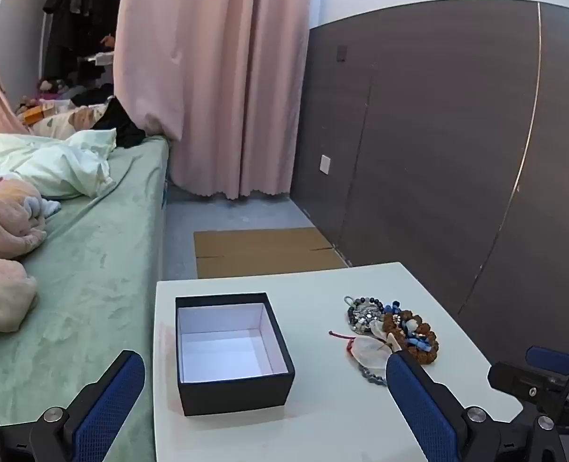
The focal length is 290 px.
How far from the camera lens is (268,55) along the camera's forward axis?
141.6 cm

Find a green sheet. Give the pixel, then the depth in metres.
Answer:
(87, 270), 0.392 metres

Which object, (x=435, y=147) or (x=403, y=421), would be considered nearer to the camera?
(x=403, y=421)

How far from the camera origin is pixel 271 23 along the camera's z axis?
1325 millimetres

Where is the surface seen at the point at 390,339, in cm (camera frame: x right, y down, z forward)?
(13.5, 13.1, 32.7)

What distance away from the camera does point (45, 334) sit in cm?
25.7

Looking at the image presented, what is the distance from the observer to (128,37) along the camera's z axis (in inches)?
41.30

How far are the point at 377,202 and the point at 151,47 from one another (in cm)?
133.5

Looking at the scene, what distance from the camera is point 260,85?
4.884 feet

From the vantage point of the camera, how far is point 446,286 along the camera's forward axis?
0.78 meters

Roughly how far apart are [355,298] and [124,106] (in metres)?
1.35

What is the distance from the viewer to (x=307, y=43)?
1.51m

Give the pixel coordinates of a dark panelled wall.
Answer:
(449, 152)

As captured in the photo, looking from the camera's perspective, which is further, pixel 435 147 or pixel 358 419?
pixel 435 147

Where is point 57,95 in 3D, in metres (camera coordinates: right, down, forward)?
(-1.727, -1.157, 1.573)

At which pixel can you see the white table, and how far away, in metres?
(308, 457), 0.202 metres

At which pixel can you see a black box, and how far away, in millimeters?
(233, 354), 302 millimeters

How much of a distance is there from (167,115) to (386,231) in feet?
3.95

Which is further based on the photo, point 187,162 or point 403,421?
point 187,162

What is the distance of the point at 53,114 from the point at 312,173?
1643 millimetres

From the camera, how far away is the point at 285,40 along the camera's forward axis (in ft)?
4.60
